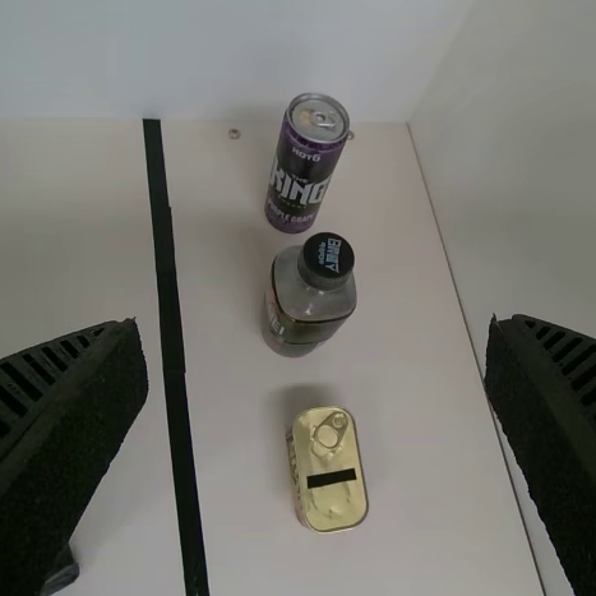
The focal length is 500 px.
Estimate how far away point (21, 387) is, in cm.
8.6
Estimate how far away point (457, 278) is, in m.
0.58
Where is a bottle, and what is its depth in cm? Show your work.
Pixel: (310, 301)
Opposite edges: (269, 293), (355, 287)
Apparent size = √((355 − 269)² + (293 − 287)²) = 86 px
Real size ≈ 6.9 cm
Depth = focal length × real size ÷ apparent size = 500 × 6.9 ÷ 86 = 40.1 cm
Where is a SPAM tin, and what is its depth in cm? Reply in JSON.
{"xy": [329, 474], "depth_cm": 42.0}
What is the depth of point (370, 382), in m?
0.51
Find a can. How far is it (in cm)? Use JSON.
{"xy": [304, 166], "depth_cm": 44.2}
